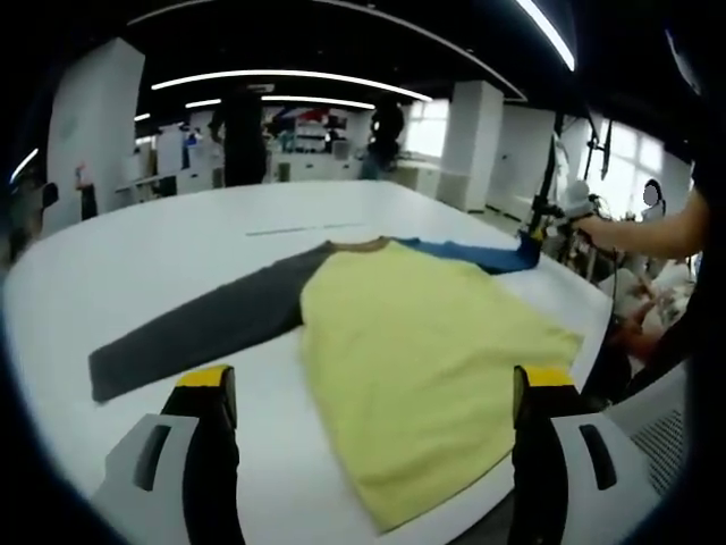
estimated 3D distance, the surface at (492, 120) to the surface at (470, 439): 5.227 m
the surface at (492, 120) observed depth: 3.708 m
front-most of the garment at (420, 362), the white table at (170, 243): The garment
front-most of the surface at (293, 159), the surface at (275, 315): The surface at (275, 315)
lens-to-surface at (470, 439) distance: 0.158 m
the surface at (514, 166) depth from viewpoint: 4.108 m
